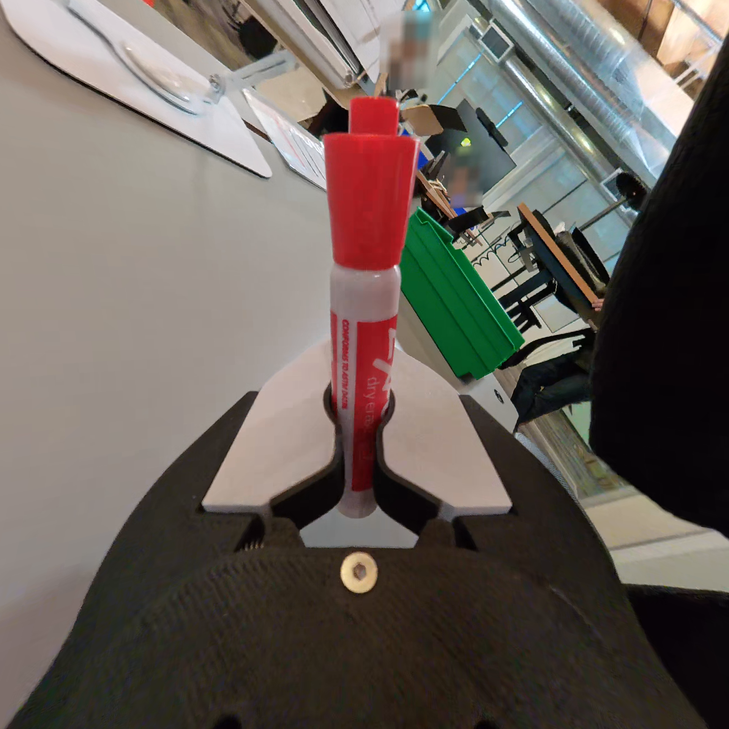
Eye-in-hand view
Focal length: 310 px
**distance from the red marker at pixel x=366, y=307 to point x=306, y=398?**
Approximately 39 mm.

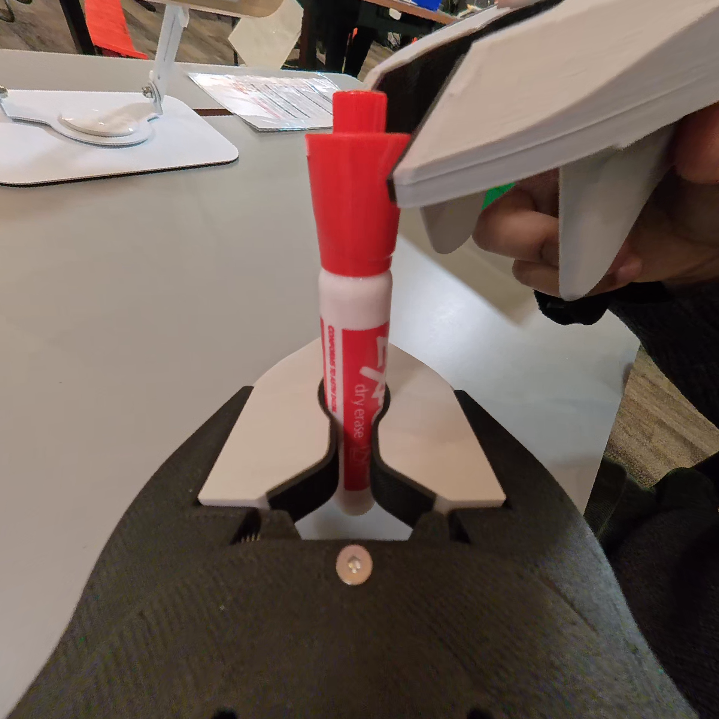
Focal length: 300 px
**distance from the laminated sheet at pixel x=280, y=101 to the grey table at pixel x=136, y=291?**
Approximately 462 mm.

